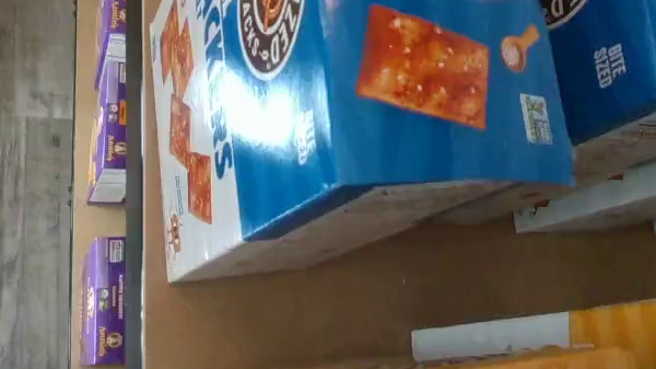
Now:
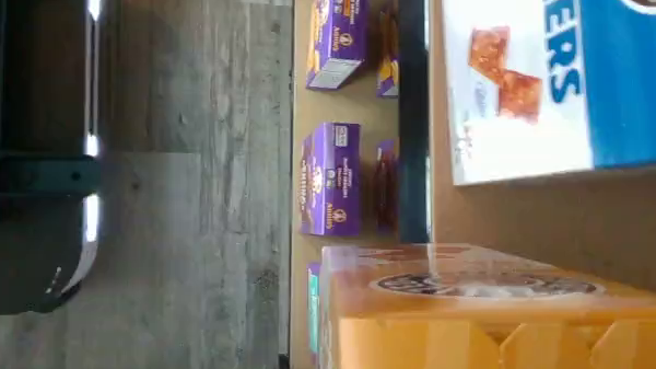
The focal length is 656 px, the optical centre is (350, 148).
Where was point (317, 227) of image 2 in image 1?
[90, 356]
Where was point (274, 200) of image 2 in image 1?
[52, 332]
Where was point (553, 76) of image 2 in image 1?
[216, 152]
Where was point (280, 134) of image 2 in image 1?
[59, 256]
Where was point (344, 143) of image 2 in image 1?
[120, 259]
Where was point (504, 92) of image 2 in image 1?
[190, 175]
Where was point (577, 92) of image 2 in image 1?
[230, 165]
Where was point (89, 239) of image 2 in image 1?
out of view
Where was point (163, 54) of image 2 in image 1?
out of view
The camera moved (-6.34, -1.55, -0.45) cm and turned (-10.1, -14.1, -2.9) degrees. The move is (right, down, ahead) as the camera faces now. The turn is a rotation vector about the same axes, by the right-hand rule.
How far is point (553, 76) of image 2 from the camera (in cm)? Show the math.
Same point in image 1: (216, 152)
Lens distortion: small
Corrected for the turn = (216, 152) rotated by (10.1, 14.1, 2.9) degrees = (382, 33)
Parallax in x = 382 - 553 = -171 px
Pixels from centre = 382 - 350 = 32 px
Depth = (focal length · move right - pixels from centre · move ahead) / parallax = (656 · (-6.34) - 32 · (-0.45)) / (-171) = (-4159.04 - (-14.4)) / (-171) = -4144.64 / (-171) = 24.2 cm
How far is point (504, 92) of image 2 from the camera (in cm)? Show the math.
Same point in image 1: (190, 175)
Lens distortion: small
Corrected for the turn = (190, 175) rotated by (10.1, 14.1, 2.9) degrees = (356, 55)
Parallax in x = 356 - 504 = -148 px
Pixels from centre = 356 - 350 = 6 px
Depth = (focal length · move right - pixels from centre · move ahead) / parallax = (656 · (-6.34) - 6 · (-0.45)) / (-148) = (-4159.04 - (-2.7)) / (-148) = -4156.34 / (-148) = 28.1 cm
